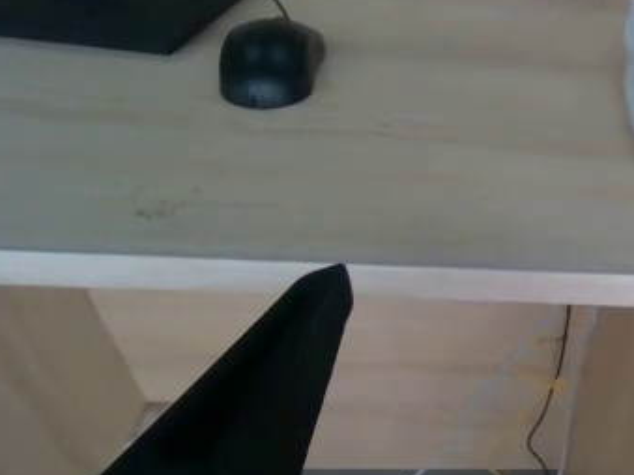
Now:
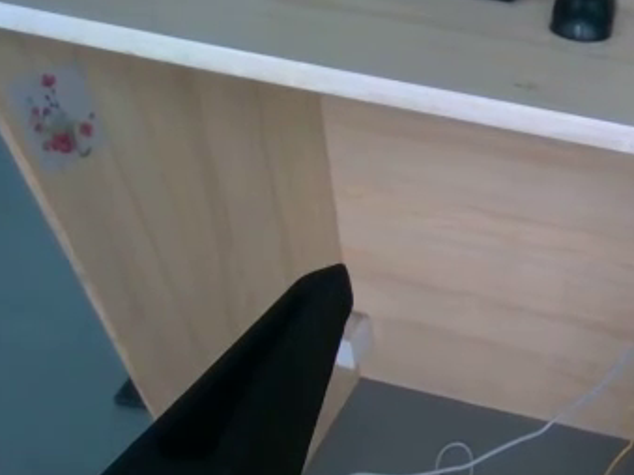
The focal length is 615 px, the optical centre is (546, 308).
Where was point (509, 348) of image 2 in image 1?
[349, 407]
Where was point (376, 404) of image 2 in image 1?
out of view
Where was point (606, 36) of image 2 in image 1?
[303, 95]
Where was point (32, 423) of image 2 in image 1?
out of view
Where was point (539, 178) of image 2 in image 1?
hidden
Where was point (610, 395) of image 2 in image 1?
[472, 432]
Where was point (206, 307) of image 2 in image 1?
out of view
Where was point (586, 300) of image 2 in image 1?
[420, 343]
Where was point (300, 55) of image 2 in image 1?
out of view
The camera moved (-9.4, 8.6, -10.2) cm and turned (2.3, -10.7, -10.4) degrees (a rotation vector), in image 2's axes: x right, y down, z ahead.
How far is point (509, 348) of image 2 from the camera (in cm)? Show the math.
Match in image 1: (349, 407)
Lens distortion: small
Without the rotation = (349, 407) rotated by (-2.3, 10.7, 10.4) degrees = (452, 402)
Parallax in x = 452 − 509 = -57 px
Pixels from centre = 452 − 546 = -94 px
Depth = (focal length × move right − pixels from centre × move ahead) / parallax = (615 × (-9.4) − (-94) × (-10.2)) / (-57) = (-5781 − 958.8) / (-57) = -6739.8 / (-57) = 118.2 cm
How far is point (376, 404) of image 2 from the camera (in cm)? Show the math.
Match in image 1: out of view, so can't triangulate
Depth by eye ≈ 129.2 cm
